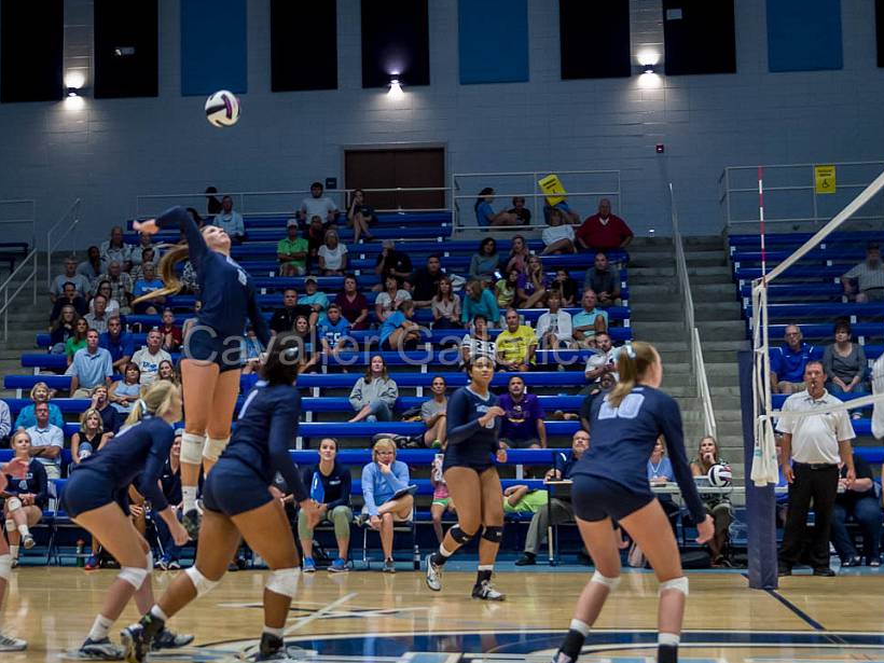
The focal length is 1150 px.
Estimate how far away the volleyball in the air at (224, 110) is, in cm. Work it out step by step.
Opposite edges: (221, 89), (221, 127)
Real span ≈ 31.4 cm
Apparent span = 127 - 89 = 38 px
Depth = focal length * real span / apparent span = 1150 * 31.4 / 38 = 950.3 cm
